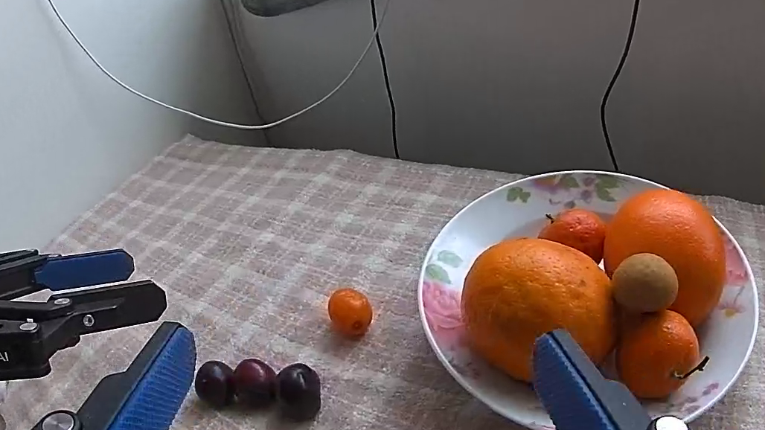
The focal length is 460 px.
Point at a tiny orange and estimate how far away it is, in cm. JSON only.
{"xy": [350, 312], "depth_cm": 24.2}
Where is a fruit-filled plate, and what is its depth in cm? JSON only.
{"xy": [519, 207], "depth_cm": 26.7}
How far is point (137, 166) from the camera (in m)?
0.52
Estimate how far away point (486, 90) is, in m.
0.45
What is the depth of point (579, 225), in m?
0.22
